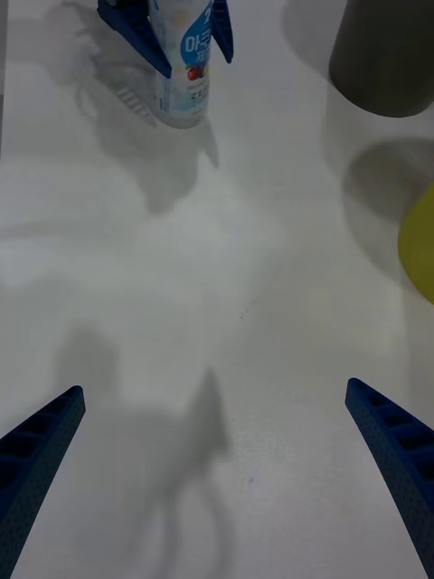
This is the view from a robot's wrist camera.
- camera to the plastic bottle near x=185, y=64 distance pls
I need it in mm.
- 344 mm
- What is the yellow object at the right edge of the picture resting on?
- A white surface
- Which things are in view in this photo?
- Blue gripper fingers, a small bottle, a dark grey object, a yellow object, a white surface
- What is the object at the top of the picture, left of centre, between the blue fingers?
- A small plastic bottle
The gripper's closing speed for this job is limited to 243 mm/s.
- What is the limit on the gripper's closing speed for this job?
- 243 mm/s
